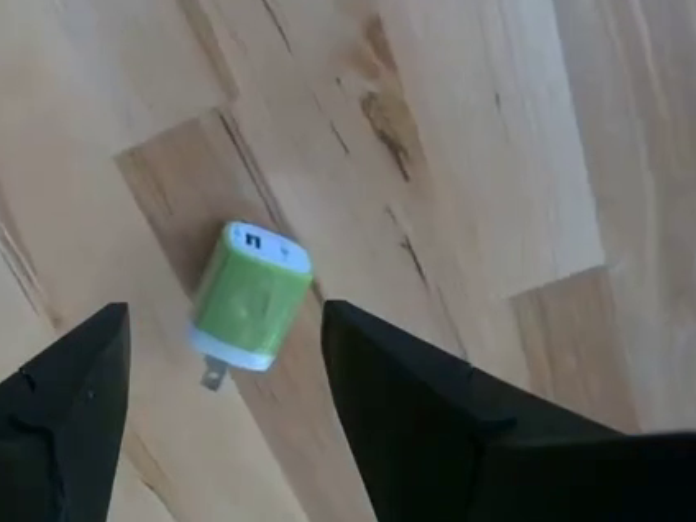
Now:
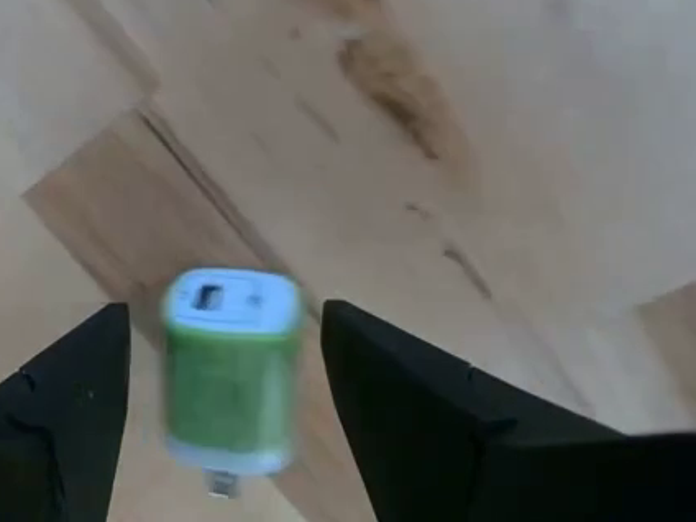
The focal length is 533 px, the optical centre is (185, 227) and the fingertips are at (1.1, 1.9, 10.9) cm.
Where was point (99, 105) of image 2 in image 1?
[191, 102]
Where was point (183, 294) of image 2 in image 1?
[235, 233]
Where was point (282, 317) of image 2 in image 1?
[304, 264]
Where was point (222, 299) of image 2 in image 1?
[260, 244]
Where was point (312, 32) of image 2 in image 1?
[349, 82]
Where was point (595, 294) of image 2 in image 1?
[487, 286]
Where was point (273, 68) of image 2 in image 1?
[318, 100]
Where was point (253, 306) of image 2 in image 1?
[282, 253]
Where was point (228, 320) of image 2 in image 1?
[270, 259]
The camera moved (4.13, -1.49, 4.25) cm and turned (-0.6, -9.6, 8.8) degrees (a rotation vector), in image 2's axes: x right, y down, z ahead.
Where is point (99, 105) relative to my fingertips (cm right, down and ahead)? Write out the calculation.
Match in image 1: (191, 102)
Lens distortion: small
With the camera's turn undone = (191, 102) rotated by (0.6, 9.6, -8.8) degrees = (261, 88)
Disparity in x = 261 - 99 = 162 px
Pixels from centre = 261 - 185 = 76 px
Depth = (focal length × move right - pixels from centre × move ahead) / disparity = (533 × 4.13 - 76 × 4.25) / 162 = (2201.29 - 323) / 162 = 1878.29 / 162 = 11.6 cm
Right of the camera = (x - centre x) × depth / focal length = (99 - 185) × 11.6 / 533 = -1.9 cm
Down from the camera = (y - centre y) × depth / focal length = (105 - 227) × 11.6 / 533 = -2.7 cm
Offset = (right, down, depth) - fingertips = (-1.9, -2.7, 11.6) - (1.1, 1.9, 10.9) = (-3.0, -4.6, 0.7) cm
Would closing now pinch that exact spot? no
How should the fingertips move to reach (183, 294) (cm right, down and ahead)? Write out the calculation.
Match in image 1: (235, 233)
Lens distortion: small
With the camera's turn undone = (235, 233) rotated by (0.6, 9.6, -8.8) degrees = (327, 213)
Disparity in x = 327 - 183 = 144 px
Pixels from centre = 327 - 185 = 142 px
Depth = (focal length × move right - pixels from centre × move ahead) / disparity = (533 × 4.13 - 142 × 4.25) / 144 = (2201.29 - 603.5) / 144 = 1597.79 / 144 = 11.1 cm
Right of the camera = (x - centre x) × depth / focal length = (183 - 185) × 11.1 / 533 = 0.0 cm
Down from the camera = (y - centre y) × depth / focal length = (294 - 227) × 11.1 / 533 = 1.4 cm
Offset = (right, down, depth) - fingertips = (0.0, 1.4, 11.1) - (1.1, 1.9, 10.9) = (-1.1, -0.5, 0.2) cm
Would closing now pinch that exact spot? yes
